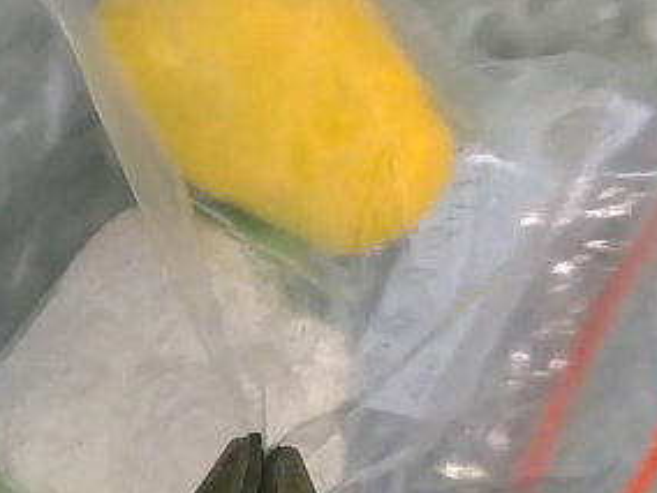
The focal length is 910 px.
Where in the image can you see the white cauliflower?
(149, 406)

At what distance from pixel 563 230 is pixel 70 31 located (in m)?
0.188

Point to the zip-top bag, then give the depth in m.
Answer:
(586, 327), 0.360 m

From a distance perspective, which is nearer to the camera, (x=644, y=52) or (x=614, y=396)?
(x=644, y=52)

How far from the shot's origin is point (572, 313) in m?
0.356

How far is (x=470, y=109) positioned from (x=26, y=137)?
0.489 feet

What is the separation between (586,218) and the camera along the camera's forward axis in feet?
1.149

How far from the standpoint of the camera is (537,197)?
33.7cm

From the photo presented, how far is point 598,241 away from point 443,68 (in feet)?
0.308

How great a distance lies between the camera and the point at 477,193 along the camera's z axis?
32.3cm

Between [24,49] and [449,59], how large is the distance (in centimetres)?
14.0

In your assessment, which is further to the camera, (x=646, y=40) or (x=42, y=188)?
(x=646, y=40)

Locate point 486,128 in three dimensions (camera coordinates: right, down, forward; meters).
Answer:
(0.055, -0.040, 0.326)

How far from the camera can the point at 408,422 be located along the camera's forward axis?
335 mm

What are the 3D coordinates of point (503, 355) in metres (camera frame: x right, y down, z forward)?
(0.067, 0.042, 0.346)

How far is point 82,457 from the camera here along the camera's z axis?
0.738ft

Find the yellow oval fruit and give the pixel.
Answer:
(274, 82)

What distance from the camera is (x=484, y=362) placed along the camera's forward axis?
343mm

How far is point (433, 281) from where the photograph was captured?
322mm
